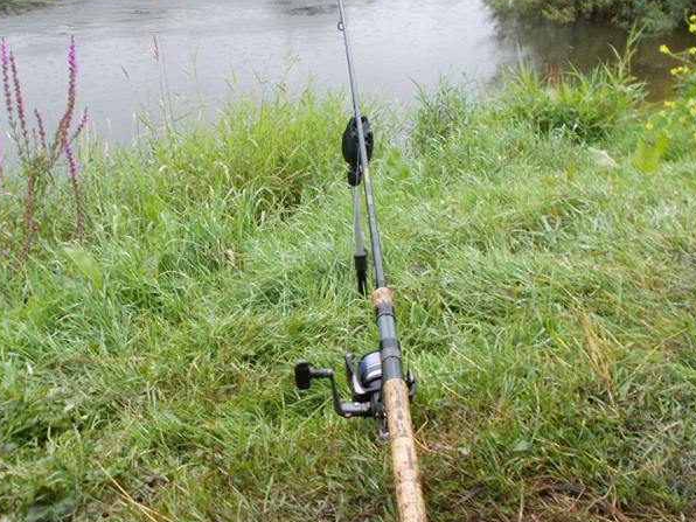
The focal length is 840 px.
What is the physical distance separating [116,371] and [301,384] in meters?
0.86

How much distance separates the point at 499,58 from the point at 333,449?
699 cm

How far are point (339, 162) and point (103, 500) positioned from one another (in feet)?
9.72

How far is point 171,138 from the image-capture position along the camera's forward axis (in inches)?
181

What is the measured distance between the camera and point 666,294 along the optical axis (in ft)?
8.24

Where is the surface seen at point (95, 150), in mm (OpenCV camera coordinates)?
(-1420, -623, 4634)

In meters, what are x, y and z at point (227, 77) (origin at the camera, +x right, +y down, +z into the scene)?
(-1.00, -1.52, 6.88)

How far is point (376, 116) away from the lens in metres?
5.62

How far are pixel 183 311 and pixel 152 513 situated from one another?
1.03 meters

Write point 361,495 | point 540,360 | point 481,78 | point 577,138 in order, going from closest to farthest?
point 361,495
point 540,360
point 577,138
point 481,78

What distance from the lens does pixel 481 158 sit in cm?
466

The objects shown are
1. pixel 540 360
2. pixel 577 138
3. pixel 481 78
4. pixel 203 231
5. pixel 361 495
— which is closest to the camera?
pixel 361 495

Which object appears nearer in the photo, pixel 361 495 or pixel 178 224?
pixel 361 495

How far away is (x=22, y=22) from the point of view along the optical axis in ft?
27.4

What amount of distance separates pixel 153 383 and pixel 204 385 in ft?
0.48

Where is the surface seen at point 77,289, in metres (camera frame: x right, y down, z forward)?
(-0.93, 0.10, 2.84)

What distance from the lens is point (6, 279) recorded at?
3.12 meters

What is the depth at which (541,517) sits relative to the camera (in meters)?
1.82

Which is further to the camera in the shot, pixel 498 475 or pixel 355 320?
pixel 355 320

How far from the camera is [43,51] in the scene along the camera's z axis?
24.5 ft

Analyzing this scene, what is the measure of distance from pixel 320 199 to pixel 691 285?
1989 millimetres

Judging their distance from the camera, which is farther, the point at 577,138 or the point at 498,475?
the point at 577,138

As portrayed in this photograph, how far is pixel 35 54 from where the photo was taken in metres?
7.39
